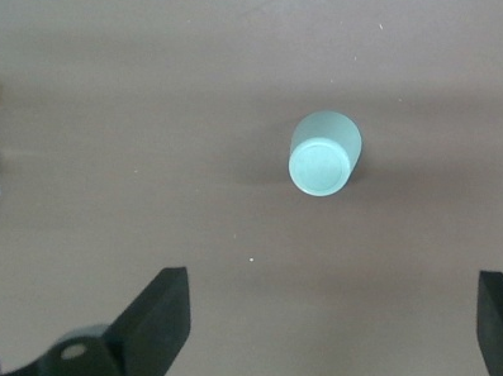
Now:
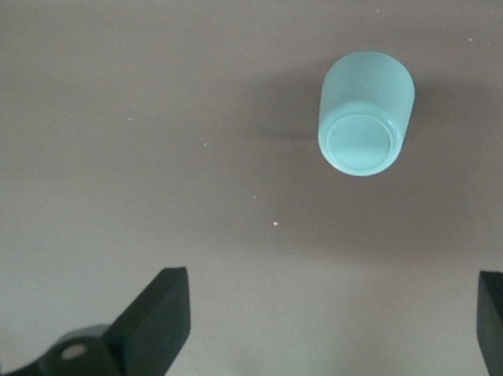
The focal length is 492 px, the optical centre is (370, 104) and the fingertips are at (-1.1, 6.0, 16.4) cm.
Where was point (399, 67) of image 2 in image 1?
[350, 122]
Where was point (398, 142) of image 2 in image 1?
[348, 170]
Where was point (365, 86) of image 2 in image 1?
[325, 129]
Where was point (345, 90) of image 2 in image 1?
[309, 133]
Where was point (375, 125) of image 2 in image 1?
[332, 155]
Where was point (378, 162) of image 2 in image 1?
[333, 183]
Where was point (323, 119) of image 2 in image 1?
[293, 153]
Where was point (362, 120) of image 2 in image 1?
[322, 151]
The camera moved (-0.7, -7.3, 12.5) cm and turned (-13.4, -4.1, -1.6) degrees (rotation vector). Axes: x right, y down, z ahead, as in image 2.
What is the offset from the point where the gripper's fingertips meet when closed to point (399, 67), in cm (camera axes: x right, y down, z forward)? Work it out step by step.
In image 1: (350, 122)
Lens distortion: small
Without the rotation = (350, 122) rotated by (13.4, 4.1, 1.6) degrees = (386, 6)
Parallax in y = 6 - 67 = -61 px
Pixels from centre = 6 - 104 = -98 px
Depth = (focal length · move down - pixels from centre · move ahead) / parallax = (492 · (-7.3) - (-98) · 12.5) / (-61) = (-3591.6 - (-1225)) / (-61) = -2366.6 / (-61) = 38.8 cm
Right of the camera = (x - centre x) · depth / focal length = (399 - 370) · 38.8 / 492 = 2.3 cm
Down from the camera = (y - centre y) · depth / focal length = (67 - 104) · 38.8 / 492 = -2.9 cm
From the fingertips = (right, down, depth) - fingertips = (2.3, -2.9, 38.8) - (-1.1, 6.0, 16.4) = (3.4, -8.9, 22.4) cm
Between the fingers? no
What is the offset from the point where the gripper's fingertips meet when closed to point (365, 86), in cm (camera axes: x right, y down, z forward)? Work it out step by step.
In image 1: (325, 129)
Lens distortion: small
Without the rotation = (325, 129) rotated by (13.4, 4.1, 1.6) degrees = (361, 12)
Parallax in y = 12 - 86 = -74 px
Pixels from centre = 12 - 104 = -92 px
Depth = (focal length · move down - pixels from centre · move ahead) / parallax = (492 · (-7.3) - (-92) · 12.5) / (-74) = (-3591.6 - (-1150)) / (-74) = -2441.6 / (-74) = 33.0 cm
Right of the camera = (x - centre x) · depth / focal length = (365 - 370) · 33.0 / 492 = -0.3 cm
Down from the camera = (y - centre y) · depth / focal length = (86 - 104) · 33.0 / 492 = -1.2 cm
From the fingertips = (right, down, depth) - fingertips = (-0.3, -1.2, 33.0) - (-1.1, 6.0, 16.4) = (0.8, -7.2, 16.6) cm
Between the fingers? no
